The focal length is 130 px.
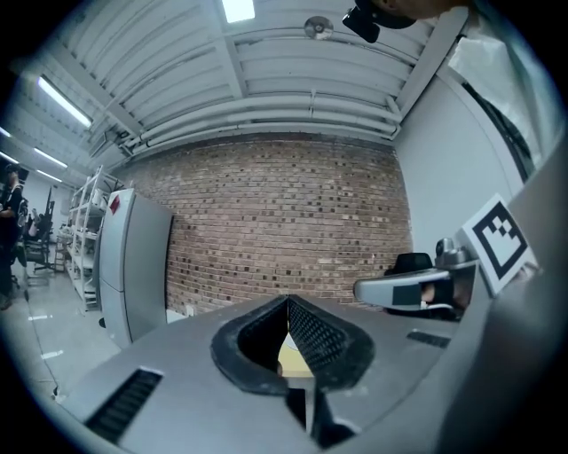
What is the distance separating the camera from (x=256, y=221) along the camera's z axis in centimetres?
125.6

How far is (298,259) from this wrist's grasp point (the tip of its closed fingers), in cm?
109.3

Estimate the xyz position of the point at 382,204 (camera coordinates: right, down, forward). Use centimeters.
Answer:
(101.3, -25.9, 123.3)

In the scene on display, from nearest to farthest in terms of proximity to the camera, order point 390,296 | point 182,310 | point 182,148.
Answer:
point 390,296
point 182,310
point 182,148

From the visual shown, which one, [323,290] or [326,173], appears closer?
[323,290]

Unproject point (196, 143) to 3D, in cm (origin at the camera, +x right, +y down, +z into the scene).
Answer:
(-130.6, -124.4, 152.2)

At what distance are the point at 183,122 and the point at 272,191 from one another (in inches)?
60.93

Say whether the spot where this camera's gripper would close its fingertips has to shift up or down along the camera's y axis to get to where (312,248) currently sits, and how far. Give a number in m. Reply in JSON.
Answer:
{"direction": "down", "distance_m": 0.129}

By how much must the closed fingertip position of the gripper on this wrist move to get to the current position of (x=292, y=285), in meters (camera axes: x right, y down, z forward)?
(0.043, 0.451, 1.026)

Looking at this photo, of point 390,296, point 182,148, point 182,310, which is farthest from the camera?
point 182,148

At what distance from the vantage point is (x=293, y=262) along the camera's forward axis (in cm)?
117.2

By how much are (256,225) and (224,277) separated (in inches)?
22.92

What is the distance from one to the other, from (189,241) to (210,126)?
1.415m

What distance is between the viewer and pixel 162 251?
1.135m

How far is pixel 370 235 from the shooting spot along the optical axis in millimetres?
1182

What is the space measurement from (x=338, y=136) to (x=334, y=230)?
1.206 m

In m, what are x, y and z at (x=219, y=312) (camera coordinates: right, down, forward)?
(-0.044, 0.056, 0.075)

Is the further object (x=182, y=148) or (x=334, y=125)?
(x=182, y=148)

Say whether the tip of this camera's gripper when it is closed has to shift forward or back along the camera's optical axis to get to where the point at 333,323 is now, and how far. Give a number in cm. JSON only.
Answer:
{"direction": "back", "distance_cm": 5.1}

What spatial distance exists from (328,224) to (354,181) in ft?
1.892

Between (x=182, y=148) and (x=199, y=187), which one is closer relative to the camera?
(x=199, y=187)

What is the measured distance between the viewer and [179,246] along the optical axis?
124.6 cm

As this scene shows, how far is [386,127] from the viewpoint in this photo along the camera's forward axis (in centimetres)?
108.5

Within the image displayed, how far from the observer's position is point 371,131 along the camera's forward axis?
1.217 meters

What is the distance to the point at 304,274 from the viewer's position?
114.9 centimetres

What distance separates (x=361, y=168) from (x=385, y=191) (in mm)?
380

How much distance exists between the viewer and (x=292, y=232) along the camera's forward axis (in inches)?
48.07
